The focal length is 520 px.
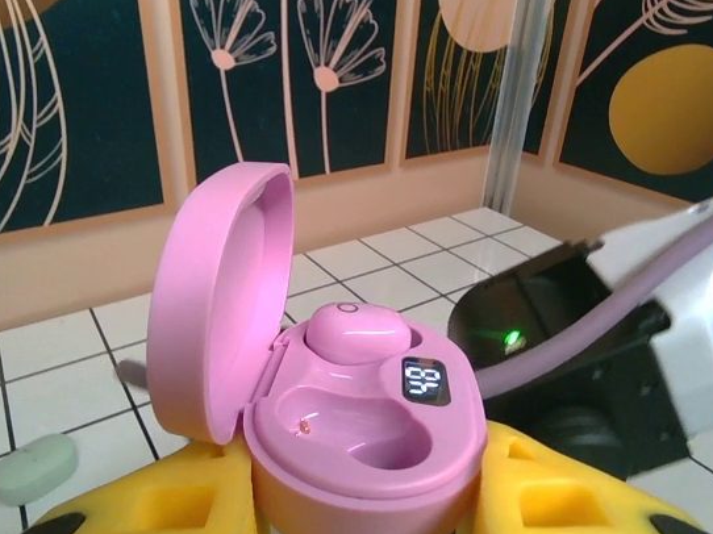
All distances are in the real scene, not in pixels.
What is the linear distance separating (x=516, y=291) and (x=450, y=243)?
644 millimetres

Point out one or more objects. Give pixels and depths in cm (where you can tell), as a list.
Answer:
- lid (215, 292)
- pink charging case (372, 470): 7.1 cm

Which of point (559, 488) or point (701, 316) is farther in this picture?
point (701, 316)

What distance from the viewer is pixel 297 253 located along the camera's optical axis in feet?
2.607

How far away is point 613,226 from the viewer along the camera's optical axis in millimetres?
852

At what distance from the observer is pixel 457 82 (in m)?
0.852

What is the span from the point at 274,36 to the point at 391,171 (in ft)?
0.954

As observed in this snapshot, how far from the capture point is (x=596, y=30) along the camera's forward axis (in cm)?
80.1

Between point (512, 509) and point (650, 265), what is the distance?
13.2 centimetres

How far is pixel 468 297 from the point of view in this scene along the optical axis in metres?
0.220

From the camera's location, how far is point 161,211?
0.641 meters

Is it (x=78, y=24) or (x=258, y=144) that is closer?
(x=78, y=24)

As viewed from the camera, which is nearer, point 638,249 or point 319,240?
point 638,249

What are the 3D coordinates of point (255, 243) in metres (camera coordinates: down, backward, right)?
(-0.005, -0.108, -0.021)

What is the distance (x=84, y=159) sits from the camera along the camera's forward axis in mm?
566

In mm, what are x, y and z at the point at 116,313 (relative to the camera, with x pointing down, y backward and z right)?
(56, -620, -289)

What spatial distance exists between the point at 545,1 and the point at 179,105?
615mm

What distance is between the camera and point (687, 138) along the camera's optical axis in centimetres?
73.7
